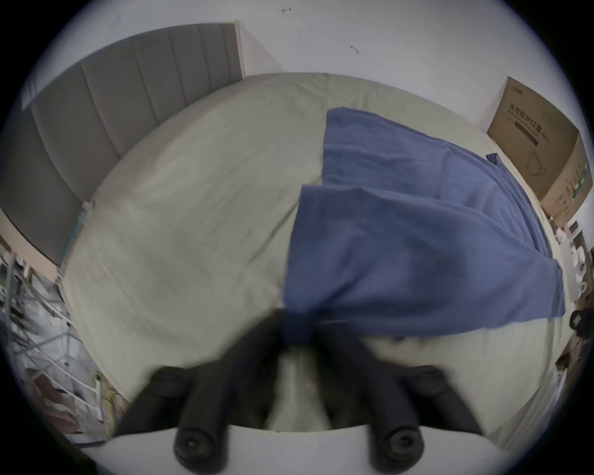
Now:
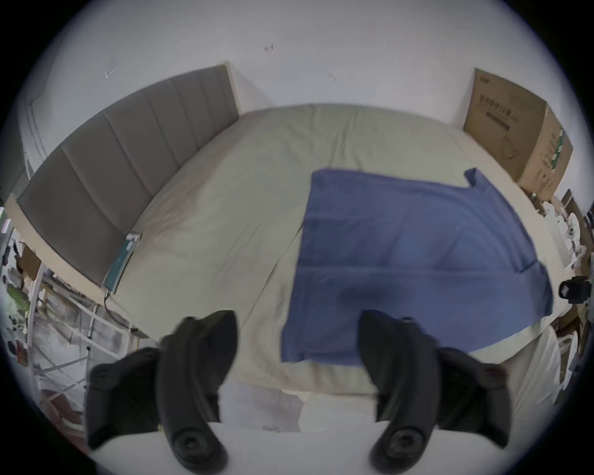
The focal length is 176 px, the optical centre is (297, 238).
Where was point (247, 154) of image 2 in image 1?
[237, 107]
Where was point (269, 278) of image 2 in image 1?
[220, 297]
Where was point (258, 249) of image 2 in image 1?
[211, 235]
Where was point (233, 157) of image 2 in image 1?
[220, 110]
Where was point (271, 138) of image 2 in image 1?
[272, 93]
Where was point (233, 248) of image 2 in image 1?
[174, 229]
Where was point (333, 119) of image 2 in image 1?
[351, 86]
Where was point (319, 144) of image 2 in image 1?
[334, 103]
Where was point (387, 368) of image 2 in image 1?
on the gripper
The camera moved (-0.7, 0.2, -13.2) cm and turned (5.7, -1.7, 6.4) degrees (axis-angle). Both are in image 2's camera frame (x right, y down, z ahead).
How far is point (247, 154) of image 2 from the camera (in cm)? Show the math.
Match in image 1: (237, 107)
Lens distortion: too large to triangulate
Estimated depth ~ 47.8 cm
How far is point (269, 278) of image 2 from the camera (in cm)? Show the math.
Match in image 1: (220, 297)
Lens distortion: too large to triangulate
Estimated depth ~ 24.0 cm
